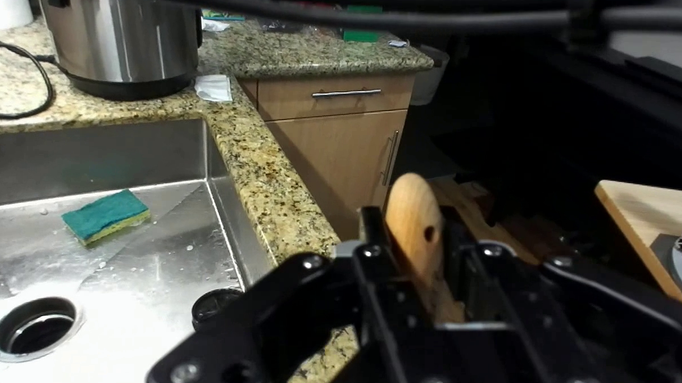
[request] camera to the green sponge near <106, 213> distance pls
A) 685 mm
B) 1088 mm
C) 2740 mm
D) 1726 mm
[reply] A) 685 mm
[request] Tell me the distance from the viewpoint to the point at <401, 358>.
A) 15 mm
B) 75 mm
C) 44 mm
D) 25 mm
[reply] B) 75 mm
[request] Tell me the distance from the viewpoint to the point at <145, 65>.
A) 472 mm
B) 1460 mm
C) 1002 mm
D) 688 mm
[reply] D) 688 mm
[request] What's the camera depth reading for the point at <477, 193>?
A) 3470 mm
B) 2191 mm
[reply] B) 2191 mm
[request] What's the length of the vector from the point at <349, 115> to the green sponge near <106, 213>?
A) 684 mm
B) 2803 mm
C) 1385 mm
[reply] A) 684 mm
[request] the depth at the point at <349, 115>?
A) 3692 mm
B) 659 mm
C) 1171 mm
D) 2079 mm
[reply] C) 1171 mm
